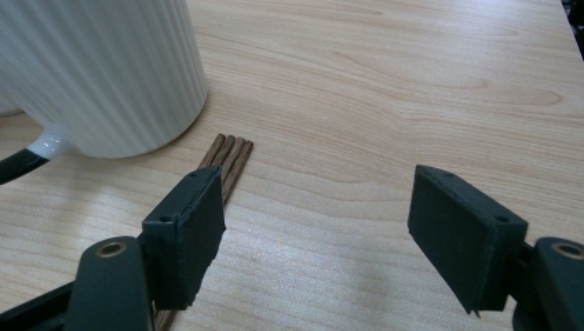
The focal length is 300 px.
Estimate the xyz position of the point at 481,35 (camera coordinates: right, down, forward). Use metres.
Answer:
(0.138, -0.094, 0.216)

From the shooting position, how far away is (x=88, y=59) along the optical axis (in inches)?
4.11

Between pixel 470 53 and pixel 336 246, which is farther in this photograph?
pixel 470 53

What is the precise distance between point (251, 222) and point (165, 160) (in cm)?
5.8

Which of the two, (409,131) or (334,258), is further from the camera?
(409,131)

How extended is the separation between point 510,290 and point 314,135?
0.11 meters

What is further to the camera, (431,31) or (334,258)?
(431,31)

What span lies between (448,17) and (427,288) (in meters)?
0.20

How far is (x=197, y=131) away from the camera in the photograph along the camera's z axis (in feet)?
0.55

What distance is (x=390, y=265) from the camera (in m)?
0.13

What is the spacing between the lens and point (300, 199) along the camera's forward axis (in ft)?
0.47

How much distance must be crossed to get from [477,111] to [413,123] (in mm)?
41

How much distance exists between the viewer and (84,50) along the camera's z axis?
0.10 meters

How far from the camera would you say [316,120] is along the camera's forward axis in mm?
171

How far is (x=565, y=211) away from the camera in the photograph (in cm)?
14.1

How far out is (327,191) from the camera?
0.15m

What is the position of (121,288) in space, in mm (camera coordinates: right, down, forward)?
(-29, 21, 51)

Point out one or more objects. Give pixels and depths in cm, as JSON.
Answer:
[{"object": "table", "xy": [413, 88], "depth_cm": 18.5}, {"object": "ribbed white mug", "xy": [103, 68], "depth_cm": 10.9}, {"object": "spare chopsticks", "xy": [230, 159], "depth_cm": 15.2}]
